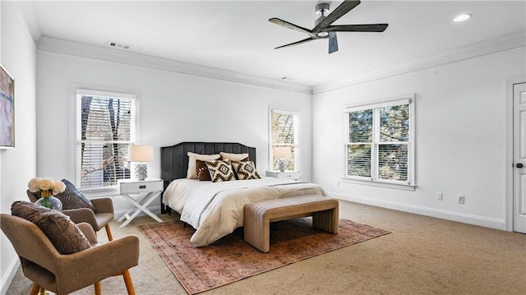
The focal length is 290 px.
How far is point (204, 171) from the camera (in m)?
4.598
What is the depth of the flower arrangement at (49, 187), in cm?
232.4
